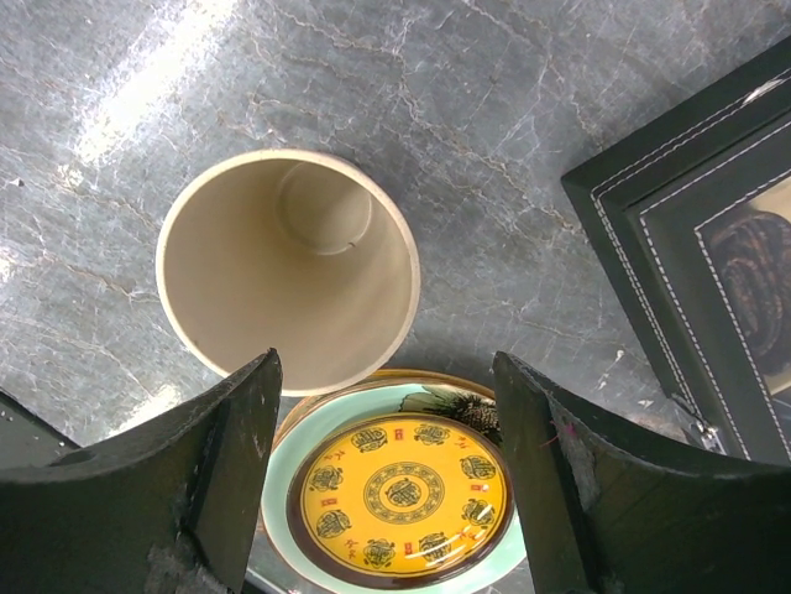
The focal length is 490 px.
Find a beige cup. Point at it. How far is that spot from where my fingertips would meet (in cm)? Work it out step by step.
Where the fingertips would meet: pixel (386, 365), depth ≈ 14.9 cm
Beige cup: pixel (287, 253), depth ≈ 26.8 cm
Forward = object depth − fingertip depth = 26.8 − 14.9 = 11.9 cm
Right of the fingertips ≈ -5.7 cm
Down from the fingertips ≈ -4.6 cm
Total distance = √(forward² + right² + down²) = √(11.9² + (-5.7)² + (-4.6)²) = 14.0 cm
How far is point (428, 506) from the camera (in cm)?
33.5
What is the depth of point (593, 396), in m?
0.34
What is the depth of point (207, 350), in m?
0.17
